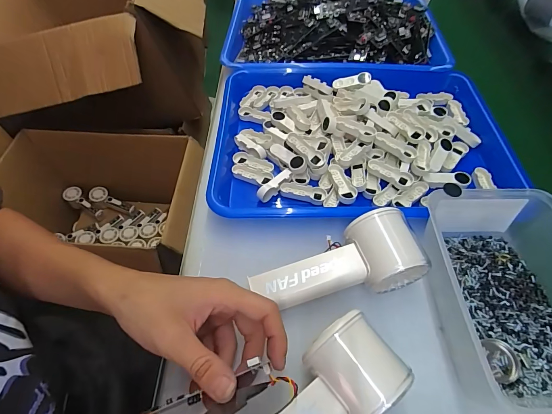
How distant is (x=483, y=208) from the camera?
29.0cm

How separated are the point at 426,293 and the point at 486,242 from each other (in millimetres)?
86

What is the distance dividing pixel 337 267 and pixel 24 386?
0.882 ft

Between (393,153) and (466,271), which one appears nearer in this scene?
(466,271)

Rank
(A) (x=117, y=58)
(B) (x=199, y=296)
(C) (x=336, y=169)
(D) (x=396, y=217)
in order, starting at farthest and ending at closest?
1. (A) (x=117, y=58)
2. (C) (x=336, y=169)
3. (D) (x=396, y=217)
4. (B) (x=199, y=296)

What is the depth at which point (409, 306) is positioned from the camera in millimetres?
281

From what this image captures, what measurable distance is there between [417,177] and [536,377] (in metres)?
0.200

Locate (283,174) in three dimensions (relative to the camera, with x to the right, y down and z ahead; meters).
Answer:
(0.008, -0.035, 0.344)

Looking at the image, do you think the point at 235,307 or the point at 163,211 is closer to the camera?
the point at 235,307

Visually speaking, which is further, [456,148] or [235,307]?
[456,148]

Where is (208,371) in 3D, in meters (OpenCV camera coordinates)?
(-0.043, 0.104, 0.201)

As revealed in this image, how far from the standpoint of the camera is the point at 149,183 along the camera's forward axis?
108.7 cm

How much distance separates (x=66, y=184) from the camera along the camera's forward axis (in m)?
1.041

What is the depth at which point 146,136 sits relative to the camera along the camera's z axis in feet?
2.971

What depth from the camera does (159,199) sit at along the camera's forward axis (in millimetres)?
1118

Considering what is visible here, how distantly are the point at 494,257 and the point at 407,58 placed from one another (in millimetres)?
316

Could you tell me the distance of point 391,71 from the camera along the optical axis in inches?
17.49

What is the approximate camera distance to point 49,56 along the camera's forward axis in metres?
0.792

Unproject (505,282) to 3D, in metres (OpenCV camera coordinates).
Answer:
(0.202, 0.067, 0.279)

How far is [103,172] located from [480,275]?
1097mm

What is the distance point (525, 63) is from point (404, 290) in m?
0.775

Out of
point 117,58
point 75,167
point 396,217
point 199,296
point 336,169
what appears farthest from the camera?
point 75,167

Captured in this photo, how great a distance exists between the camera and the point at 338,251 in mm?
272
